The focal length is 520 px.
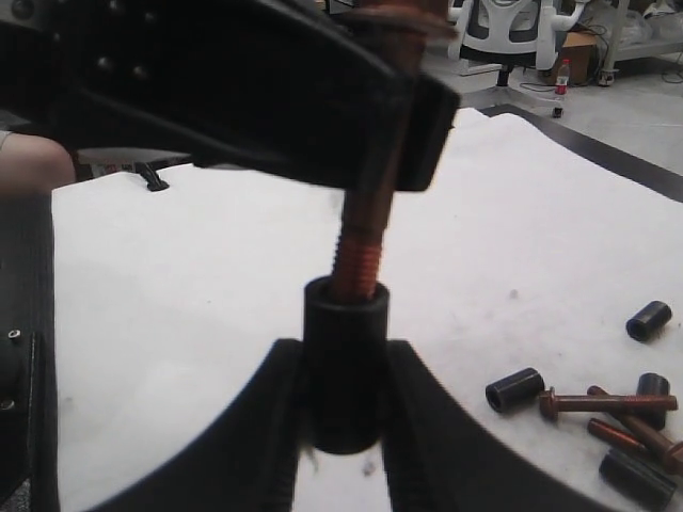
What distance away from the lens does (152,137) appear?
109 mm

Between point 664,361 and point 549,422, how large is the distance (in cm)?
10.6

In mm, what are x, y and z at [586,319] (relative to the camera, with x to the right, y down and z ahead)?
(187, 65, 401)

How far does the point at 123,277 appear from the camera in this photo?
0.46m

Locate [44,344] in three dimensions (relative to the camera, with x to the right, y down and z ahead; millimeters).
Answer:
(-220, 82, 392)

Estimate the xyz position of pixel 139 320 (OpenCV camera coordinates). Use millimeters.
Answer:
(-158, 69, 414)

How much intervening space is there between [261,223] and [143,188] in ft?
0.56

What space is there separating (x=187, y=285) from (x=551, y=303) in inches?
11.86

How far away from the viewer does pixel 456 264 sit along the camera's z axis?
18.34 inches

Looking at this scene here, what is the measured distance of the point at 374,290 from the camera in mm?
109

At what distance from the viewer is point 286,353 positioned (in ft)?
0.35

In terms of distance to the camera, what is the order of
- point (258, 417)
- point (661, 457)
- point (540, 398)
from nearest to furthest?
1. point (258, 417)
2. point (661, 457)
3. point (540, 398)

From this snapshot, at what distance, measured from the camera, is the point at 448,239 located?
501 mm

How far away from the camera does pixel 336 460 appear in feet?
1.01

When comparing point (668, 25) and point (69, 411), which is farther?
point (668, 25)

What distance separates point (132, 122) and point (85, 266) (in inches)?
16.62

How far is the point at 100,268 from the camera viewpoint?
0.48 m

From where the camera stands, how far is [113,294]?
44.3 cm

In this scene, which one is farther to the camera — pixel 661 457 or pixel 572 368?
pixel 572 368

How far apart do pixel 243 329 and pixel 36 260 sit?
22.9 centimetres

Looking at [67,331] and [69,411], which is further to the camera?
[67,331]

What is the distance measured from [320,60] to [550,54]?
7.999ft

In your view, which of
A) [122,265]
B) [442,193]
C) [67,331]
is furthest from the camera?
[442,193]
